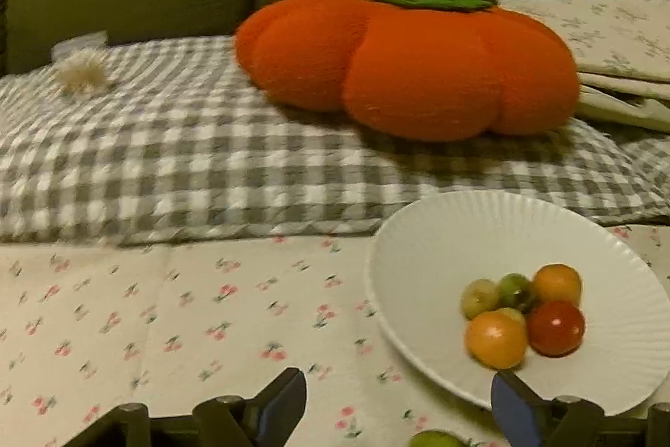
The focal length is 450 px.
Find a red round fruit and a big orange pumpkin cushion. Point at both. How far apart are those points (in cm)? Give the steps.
Red round fruit: pixel (557, 325), depth ≈ 26.1 cm
Big orange pumpkin cushion: pixel (423, 74), depth ≈ 31.6 cm
Gap in the image plane ≈ 19.6 cm
Depth gap = 31.6 − 26.1 = 5.5 cm
Straight-line distance = √(gap in the image plane² + depth gap²) = √(19.6² + 5.5²) = 20.4 cm
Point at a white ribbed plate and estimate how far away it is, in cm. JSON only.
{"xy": [446, 240], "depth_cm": 32.4}
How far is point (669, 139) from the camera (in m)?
0.52
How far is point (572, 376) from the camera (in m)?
0.25
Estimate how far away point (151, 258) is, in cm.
30.8
